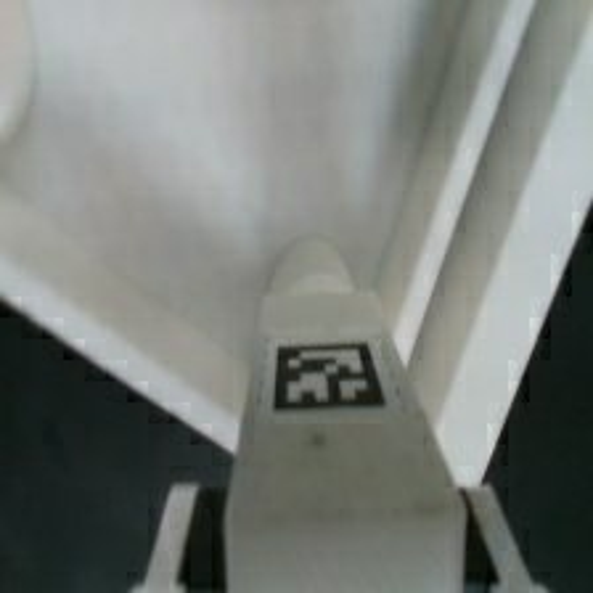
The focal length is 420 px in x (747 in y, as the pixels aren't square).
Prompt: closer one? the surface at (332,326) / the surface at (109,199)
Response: surface at (332,326)

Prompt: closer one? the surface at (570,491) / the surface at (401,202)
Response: surface at (401,202)

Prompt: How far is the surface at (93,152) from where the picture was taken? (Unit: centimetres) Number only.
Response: 13.4

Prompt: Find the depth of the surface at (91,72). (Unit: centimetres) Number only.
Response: 13.0

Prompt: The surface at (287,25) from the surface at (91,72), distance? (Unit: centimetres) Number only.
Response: 6.1

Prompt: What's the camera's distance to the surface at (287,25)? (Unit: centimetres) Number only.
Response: 13.2

